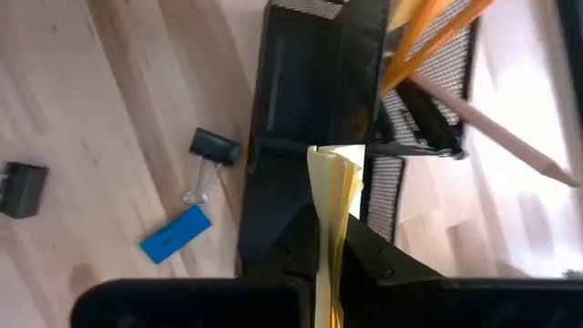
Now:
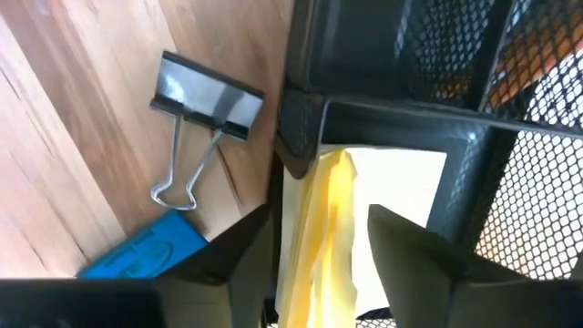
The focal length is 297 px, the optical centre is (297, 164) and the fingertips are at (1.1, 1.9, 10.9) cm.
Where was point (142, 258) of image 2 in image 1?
[176, 232]
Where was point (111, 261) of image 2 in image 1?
[159, 234]
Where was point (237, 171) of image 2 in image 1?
[226, 184]
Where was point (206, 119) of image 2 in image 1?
[213, 158]
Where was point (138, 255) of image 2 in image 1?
[174, 230]
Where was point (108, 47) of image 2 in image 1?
[170, 127]
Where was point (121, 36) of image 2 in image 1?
[176, 122]
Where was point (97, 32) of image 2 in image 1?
[165, 120]
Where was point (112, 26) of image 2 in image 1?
[172, 117]
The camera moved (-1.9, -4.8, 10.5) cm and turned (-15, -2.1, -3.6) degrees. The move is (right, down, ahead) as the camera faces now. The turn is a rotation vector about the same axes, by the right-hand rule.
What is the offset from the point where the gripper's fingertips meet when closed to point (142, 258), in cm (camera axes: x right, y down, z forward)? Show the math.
Match in image 1: (176, 232)
Lens distortion: small
With the camera's turn undone = (176, 232) rotated by (15, 2.1, 3.6) degrees = (189, 146)
Parallax in y = 146 - 258 = -112 px
Pixels from centre = 146 - 164 = -18 px
Depth = (focal length × move down - pixels from centre × move ahead) / parallax = (297 × (-4.8) - (-18) × 10.5) / (-112) = (-1425.6 - (-189)) / (-112) = -1236.6 / (-112) = 11.0 cm
Right of the camera = (x - centre x) × depth / focal length = (142 - 297) × 11.0 / 297 = -5.7 cm
Down from the camera = (y - centre y) × depth / focal length = (258 - 164) × 11.0 / 297 = 3.5 cm
From the fingertips = (right, down, depth) - fingertips = (-5.7, 3.5, 11.0) - (1.1, 1.9, 10.9) = (-6.8, 1.6, 0.1) cm
Is that point where the fingertips would close? no
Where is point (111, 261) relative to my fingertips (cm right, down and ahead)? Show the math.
Match in image 1: (159, 234)
Lens distortion: small
With the camera's turn undone = (159, 234) rotated by (15, 2.1, 3.6) degrees = (173, 146)
Parallax in y = 146 - 261 = -115 px
Pixels from centre = 146 - 164 = -18 px
Depth = (focal length × move down - pixels from centre × move ahead) / parallax = (297 × (-4.8) - (-18) × 10.5) / (-115) = (-1425.6 - (-189)) / (-115) = -1236.6 / (-115) = 10.8 cm
Right of the camera = (x - centre x) × depth / focal length = (111 - 297) × 10.8 / 297 = -6.8 cm
Down from the camera = (y - centre y) × depth / focal length = (261 - 164) × 10.8 / 297 = 3.5 cm
From the fingertips = (right, down, depth) - fingertips = (-6.8, 3.5, 10.8) - (1.1, 1.9, 10.9) = (-7.9, 1.6, -0.1) cm
Is that point where the fingertips would close? no
